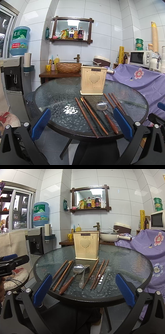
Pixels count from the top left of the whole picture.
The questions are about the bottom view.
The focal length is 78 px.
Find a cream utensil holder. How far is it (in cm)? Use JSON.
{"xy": [86, 245], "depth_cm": 42.6}
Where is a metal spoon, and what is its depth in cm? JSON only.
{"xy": [83, 277], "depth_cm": 27.8}
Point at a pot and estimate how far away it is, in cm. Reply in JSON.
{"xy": [110, 237], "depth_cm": 94.2}
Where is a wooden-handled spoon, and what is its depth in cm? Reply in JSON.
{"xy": [77, 270], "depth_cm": 30.7}
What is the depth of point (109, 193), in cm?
113.4
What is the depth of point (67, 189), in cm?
113.5
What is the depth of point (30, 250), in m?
1.071
